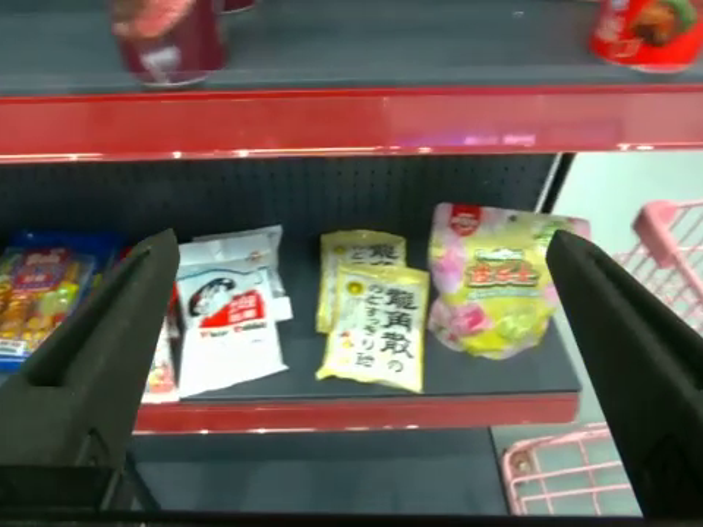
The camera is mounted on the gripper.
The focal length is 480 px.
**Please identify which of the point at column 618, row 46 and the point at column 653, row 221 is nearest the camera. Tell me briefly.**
The point at column 618, row 46.

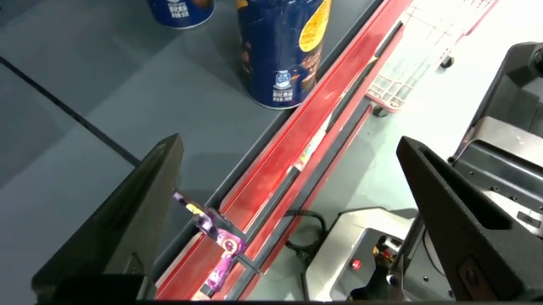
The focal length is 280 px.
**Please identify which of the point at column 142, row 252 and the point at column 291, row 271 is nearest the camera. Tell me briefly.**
The point at column 142, row 252.

